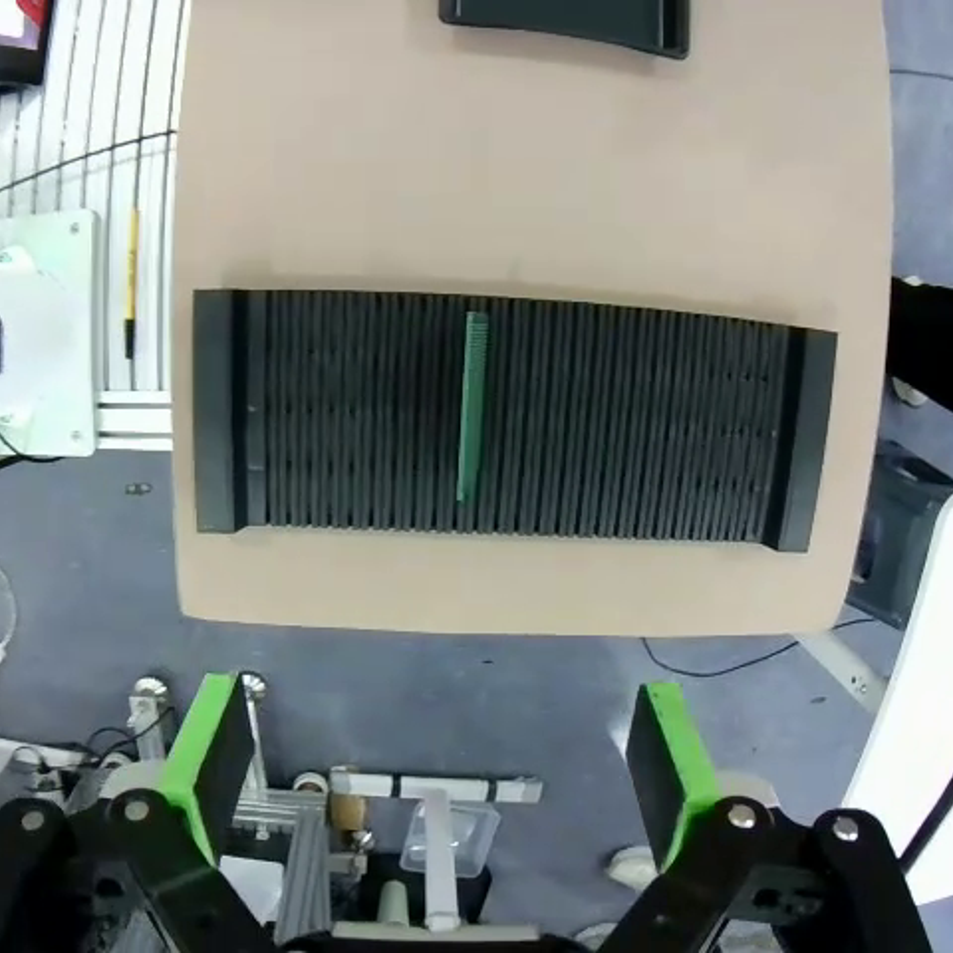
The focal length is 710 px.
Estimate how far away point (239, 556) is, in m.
0.564
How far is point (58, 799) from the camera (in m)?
1.556
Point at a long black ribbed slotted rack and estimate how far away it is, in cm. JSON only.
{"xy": [648, 425], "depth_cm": 52.0}
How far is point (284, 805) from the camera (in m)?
1.600
